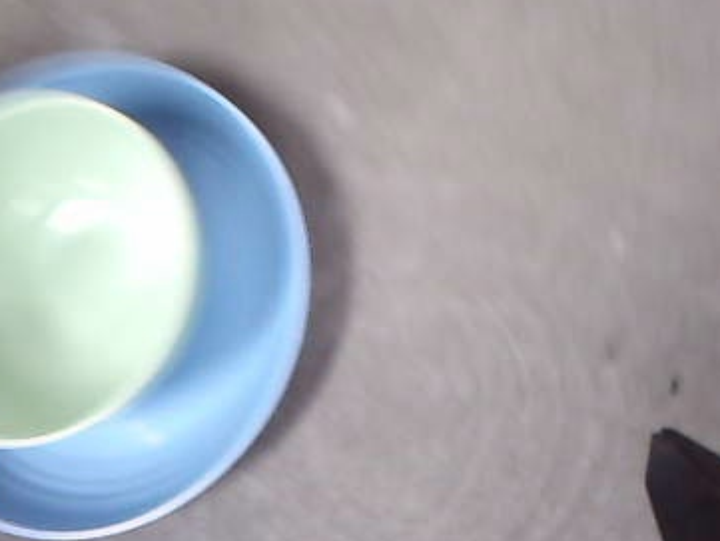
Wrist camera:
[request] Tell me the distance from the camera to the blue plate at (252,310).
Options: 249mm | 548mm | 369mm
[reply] 369mm
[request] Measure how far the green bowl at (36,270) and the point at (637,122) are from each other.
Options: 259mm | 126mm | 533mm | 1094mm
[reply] 259mm
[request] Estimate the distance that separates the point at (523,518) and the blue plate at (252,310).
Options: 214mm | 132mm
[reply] 132mm
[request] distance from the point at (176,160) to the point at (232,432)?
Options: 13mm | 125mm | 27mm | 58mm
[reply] 125mm
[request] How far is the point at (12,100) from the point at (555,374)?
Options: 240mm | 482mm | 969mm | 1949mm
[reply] 240mm
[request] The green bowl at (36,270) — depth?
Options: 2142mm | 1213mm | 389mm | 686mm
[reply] 389mm
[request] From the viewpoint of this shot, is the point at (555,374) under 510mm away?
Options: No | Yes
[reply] Yes
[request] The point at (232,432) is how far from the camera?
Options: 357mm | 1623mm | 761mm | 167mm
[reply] 357mm
